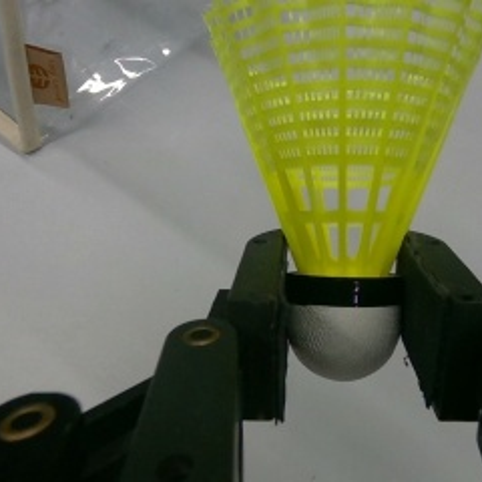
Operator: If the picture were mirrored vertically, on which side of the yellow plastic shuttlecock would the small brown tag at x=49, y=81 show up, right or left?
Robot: Left
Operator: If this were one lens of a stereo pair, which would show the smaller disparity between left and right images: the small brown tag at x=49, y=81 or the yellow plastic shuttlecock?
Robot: The small brown tag
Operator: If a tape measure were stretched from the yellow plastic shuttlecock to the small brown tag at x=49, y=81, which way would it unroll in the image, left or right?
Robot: Left
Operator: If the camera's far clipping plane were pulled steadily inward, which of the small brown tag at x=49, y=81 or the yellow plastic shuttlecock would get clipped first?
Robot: The small brown tag
